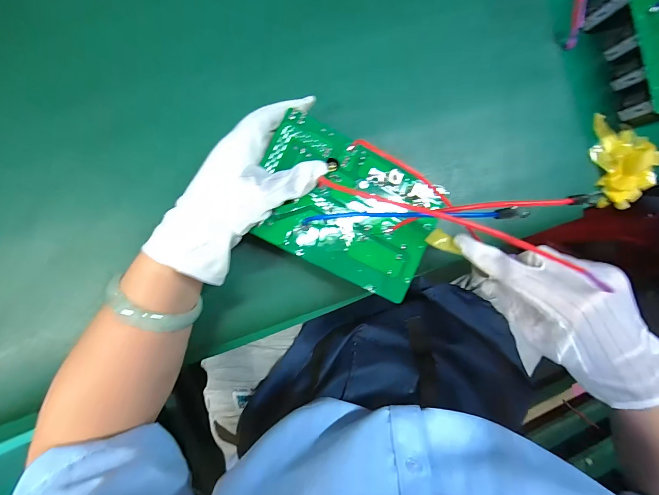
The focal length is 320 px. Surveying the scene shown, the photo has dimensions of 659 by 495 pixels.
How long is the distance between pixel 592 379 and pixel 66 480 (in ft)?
1.27

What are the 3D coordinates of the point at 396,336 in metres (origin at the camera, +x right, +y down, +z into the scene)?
(0.096, 0.127, 0.461)

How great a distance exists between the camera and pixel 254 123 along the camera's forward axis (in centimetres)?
24.9

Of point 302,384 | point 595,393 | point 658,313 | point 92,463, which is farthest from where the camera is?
point 658,313

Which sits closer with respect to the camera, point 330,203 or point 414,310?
point 330,203

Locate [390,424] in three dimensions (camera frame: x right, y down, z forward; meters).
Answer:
(0.055, 0.160, 0.292)

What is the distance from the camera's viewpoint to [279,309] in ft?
1.08

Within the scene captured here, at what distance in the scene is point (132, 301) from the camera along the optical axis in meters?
0.23

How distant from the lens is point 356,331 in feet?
1.47

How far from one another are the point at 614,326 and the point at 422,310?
369mm

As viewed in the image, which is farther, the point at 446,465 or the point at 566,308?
the point at 446,465

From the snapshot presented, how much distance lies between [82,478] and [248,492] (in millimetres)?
111

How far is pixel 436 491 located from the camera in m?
0.25

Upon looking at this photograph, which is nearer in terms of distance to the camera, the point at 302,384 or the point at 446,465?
the point at 446,465

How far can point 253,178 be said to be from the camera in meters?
0.23

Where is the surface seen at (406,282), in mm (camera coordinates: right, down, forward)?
(67, 30, 281)

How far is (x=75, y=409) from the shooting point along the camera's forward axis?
0.24m

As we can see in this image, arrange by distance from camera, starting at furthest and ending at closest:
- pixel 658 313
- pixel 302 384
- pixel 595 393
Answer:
pixel 658 313
pixel 302 384
pixel 595 393

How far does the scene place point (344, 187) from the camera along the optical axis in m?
0.28

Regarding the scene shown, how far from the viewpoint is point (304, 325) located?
0.44m

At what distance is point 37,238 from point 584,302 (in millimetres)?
688

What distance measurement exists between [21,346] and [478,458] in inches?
25.88
